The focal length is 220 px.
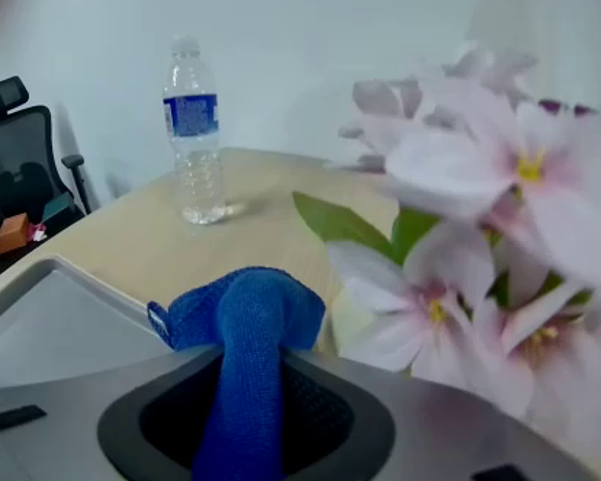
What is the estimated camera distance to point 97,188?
91.7cm

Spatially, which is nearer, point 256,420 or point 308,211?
point 256,420

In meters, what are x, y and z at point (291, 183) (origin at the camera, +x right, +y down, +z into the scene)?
(-0.017, -0.110, 0.419)

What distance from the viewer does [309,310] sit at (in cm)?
12.6

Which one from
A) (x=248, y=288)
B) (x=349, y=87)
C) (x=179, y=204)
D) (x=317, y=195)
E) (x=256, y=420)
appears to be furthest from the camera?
(x=349, y=87)

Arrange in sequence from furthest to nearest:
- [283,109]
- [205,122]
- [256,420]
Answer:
1. [283,109]
2. [205,122]
3. [256,420]

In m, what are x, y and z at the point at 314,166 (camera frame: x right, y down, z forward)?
(0.037, -0.182, 0.531)

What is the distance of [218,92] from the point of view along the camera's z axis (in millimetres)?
556

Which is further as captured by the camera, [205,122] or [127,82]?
[127,82]

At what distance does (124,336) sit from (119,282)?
0.264 ft

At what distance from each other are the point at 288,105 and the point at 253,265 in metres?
0.511

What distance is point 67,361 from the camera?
0.295ft

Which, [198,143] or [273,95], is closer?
[198,143]

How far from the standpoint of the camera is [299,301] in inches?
4.81

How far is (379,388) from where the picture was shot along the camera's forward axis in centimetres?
6.3

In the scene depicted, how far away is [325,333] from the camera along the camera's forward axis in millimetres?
162

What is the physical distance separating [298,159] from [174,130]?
40.9cm

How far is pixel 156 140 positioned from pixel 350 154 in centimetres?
71.8

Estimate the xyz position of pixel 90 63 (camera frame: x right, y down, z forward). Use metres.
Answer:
(-0.878, -0.813, 0.519)

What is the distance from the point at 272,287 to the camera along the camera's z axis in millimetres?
115

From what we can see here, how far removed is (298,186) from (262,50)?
424 millimetres

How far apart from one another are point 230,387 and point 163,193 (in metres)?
0.373

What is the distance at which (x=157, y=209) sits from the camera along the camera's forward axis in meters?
0.293
